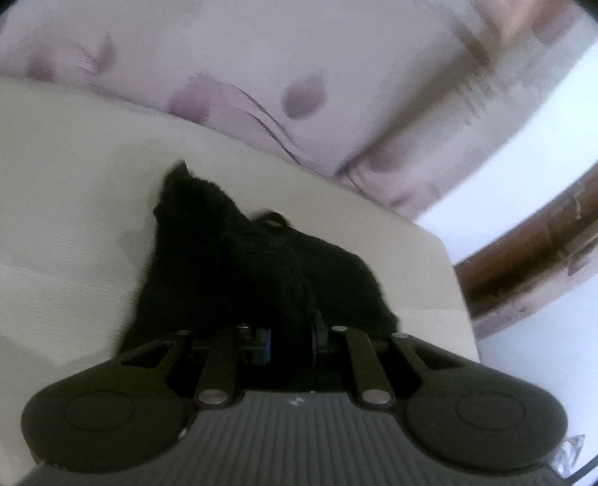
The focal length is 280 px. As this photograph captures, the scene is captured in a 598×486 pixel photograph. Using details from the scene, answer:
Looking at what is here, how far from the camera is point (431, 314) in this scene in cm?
46.5

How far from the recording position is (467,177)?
1.622ft

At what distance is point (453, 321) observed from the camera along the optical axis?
1.655 feet

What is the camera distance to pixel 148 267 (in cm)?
22.4

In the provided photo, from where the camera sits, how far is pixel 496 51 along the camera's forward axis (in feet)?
0.756

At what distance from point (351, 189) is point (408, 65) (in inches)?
9.58

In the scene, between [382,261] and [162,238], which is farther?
[382,261]

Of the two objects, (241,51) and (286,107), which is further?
(286,107)

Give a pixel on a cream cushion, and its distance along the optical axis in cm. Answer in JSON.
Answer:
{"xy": [75, 194], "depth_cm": 20.7}

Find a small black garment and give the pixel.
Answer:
(239, 262)

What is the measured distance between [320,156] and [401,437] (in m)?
0.443

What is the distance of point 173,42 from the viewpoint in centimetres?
24.0

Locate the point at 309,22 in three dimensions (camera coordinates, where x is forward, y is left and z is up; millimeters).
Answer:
(252, -14, 265)

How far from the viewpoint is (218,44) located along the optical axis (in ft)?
0.853

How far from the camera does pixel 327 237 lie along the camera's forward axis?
38.8 cm

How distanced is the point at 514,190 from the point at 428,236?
0.287 metres

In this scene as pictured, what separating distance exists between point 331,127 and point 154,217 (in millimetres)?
285

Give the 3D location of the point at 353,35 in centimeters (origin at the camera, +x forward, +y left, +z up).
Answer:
(26.8, -6.9, 26.3)

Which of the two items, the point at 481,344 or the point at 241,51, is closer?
the point at 241,51
